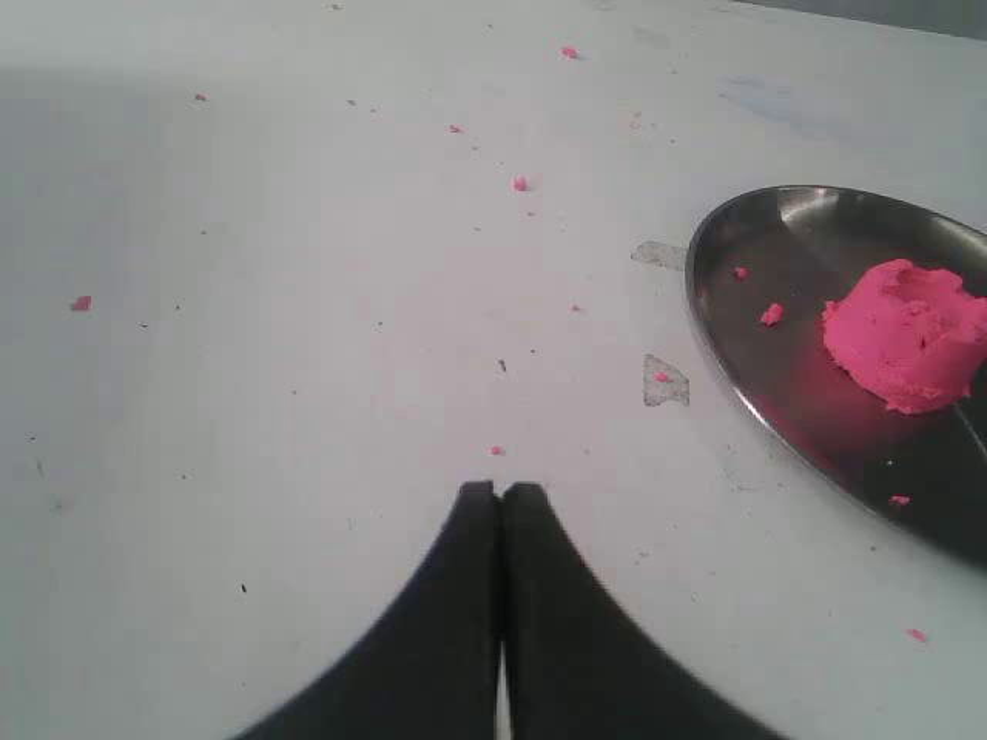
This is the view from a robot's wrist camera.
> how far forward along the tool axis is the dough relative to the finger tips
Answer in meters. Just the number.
0.209
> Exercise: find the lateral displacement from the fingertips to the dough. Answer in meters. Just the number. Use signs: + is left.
-0.176
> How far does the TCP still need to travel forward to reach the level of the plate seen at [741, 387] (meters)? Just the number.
0.196
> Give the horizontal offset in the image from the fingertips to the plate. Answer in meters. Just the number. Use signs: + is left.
-0.104
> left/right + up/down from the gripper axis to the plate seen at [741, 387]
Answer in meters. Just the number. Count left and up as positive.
(-0.104, -0.063)
